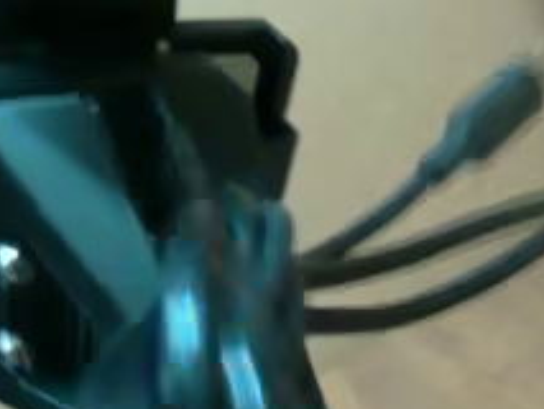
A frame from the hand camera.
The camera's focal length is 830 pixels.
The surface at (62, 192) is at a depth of 0.131 m.
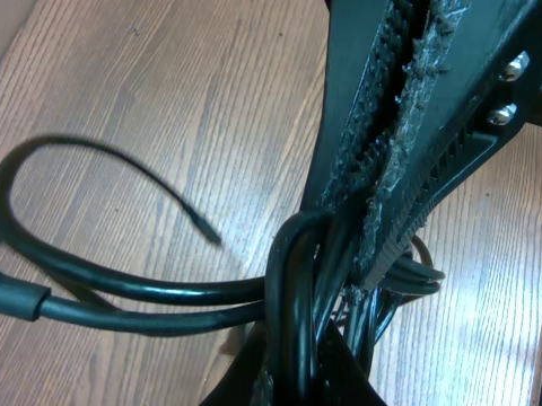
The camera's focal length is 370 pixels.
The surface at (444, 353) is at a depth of 0.401 m.
